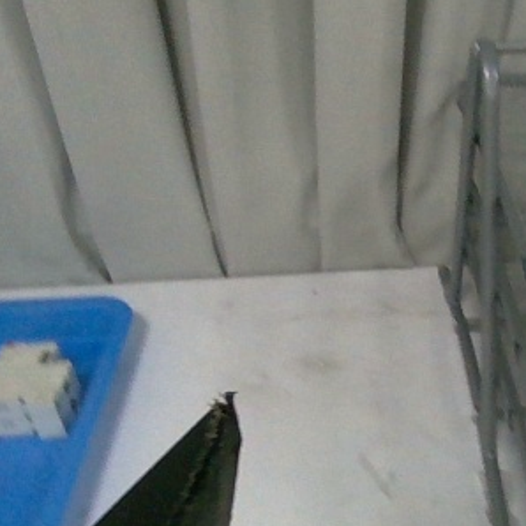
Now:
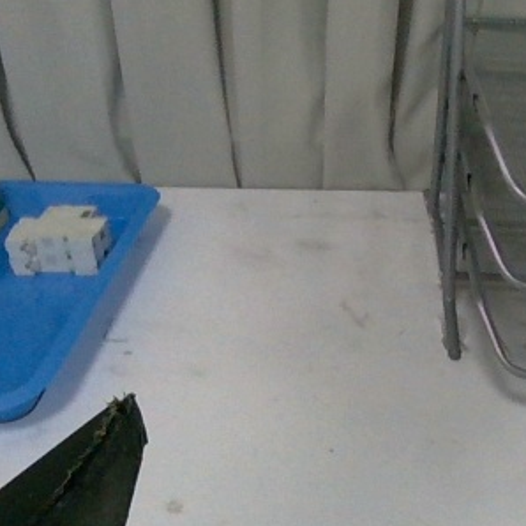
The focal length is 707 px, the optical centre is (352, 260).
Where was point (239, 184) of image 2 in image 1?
[224, 273]
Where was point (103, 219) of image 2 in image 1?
[65, 365]
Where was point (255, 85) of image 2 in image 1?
[233, 173]
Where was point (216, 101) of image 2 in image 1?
[189, 194]
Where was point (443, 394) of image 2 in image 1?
out of view
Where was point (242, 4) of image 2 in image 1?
[211, 87]
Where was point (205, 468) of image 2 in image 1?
out of view
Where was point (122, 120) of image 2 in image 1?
[80, 218]
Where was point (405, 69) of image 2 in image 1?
[412, 144]
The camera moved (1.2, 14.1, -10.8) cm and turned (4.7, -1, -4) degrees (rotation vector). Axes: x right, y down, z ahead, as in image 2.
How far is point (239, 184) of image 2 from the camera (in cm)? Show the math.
In image 1: (224, 273)
Lens distortion: small
Without the rotation = (224, 273) rotated by (-4.7, 1, 4) degrees = (234, 322)
Shift in y = 322 - 184 = 138 px
Pixels from centre = 322 - 260 = 62 px
Depth = (focal length * move down - pixels from centre * move ahead) / shift = (707 * 14.1 - 62 * (-10.8)) / 138 = (9968.7 - (-669.6)) / 138 = 10638.3 / 138 = 77.1 cm
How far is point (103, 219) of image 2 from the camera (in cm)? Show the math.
In image 1: (65, 365)
Lens distortion: small
Without the rotation = (65, 365) rotated by (-4.7, 1, 4) degrees = (67, 404)
Shift in y = 404 - 219 = 185 px
Pixels from centre = 404 - 260 = 144 px
Depth = (focal length * move down - pixels from centre * move ahead) / shift = (707 * 14.1 - 144 * (-10.8)) / 185 = (9968.7 - (-1555.2)) / 185 = 11523.9 / 185 = 62.3 cm
